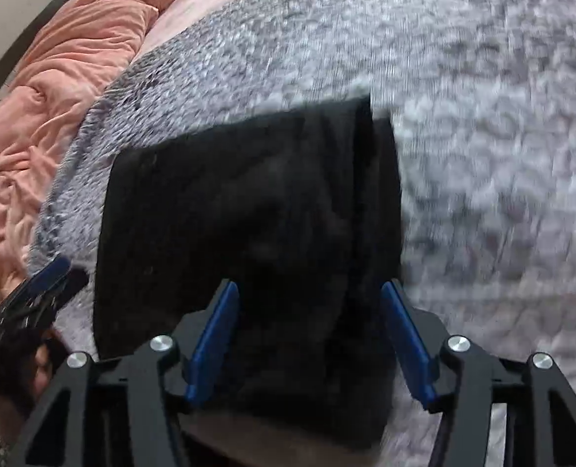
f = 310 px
Please compare point <239, 106> and the pants near <248, 222> and say which is nearer to the camera.
the pants near <248, 222>
Is the distance from the camera to point <482, 195> smaller than the distance from the camera to point <118, 377>?
no
How much distance separates the camera from point <70, 155>?
64.2 cm
distance camera point <177, 33>
67.3 cm
Measure how much further back point <376, 29> is relative to point <505, 262>.
11.2 cm
